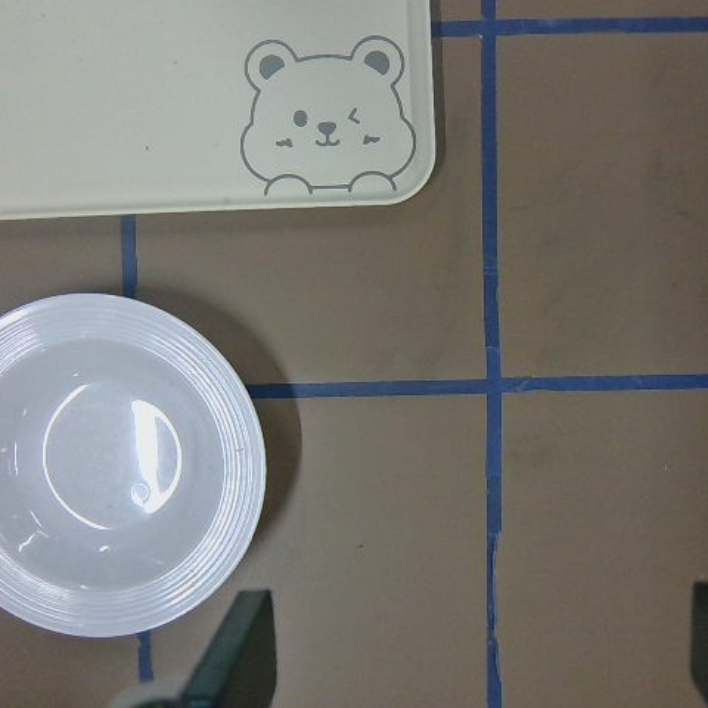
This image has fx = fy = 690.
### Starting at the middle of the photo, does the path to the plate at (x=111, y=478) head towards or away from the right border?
Away from.

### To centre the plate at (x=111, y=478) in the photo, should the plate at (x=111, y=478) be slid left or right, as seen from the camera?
Right.

